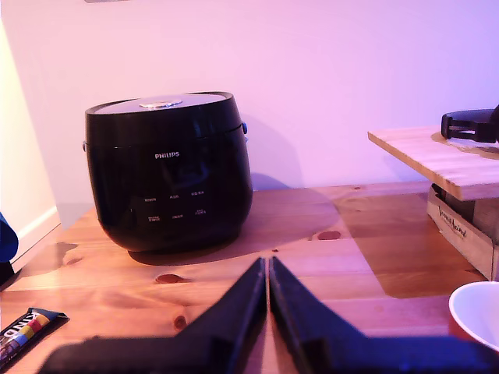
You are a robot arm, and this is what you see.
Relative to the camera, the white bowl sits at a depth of 26 cm.
